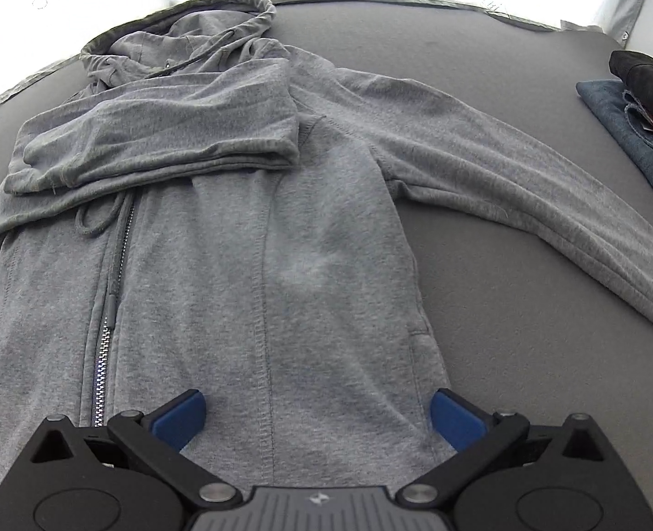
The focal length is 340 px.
Let me check the distance from pixel (72,290) to pixel (112,142). I need it in cm.
=> 10.8 centimetres
Which of these two is further from the camera: pixel (134,242), pixel (324,406)?
=> pixel (134,242)
Could you work out the distance between pixel (56,299) and pixel (324,406) (cm)?
=> 18.1 centimetres
Of the two, pixel (72,290) and pixel (488,110), which one is farther back?
=> pixel (488,110)
How far is pixel (56,299) from where the picture was taken (cm)?
=> 17.0 centimetres
the camera and pixel (219,71) less than 20 centimetres apart? Write 1 for yes and 0 for no.
=> 0
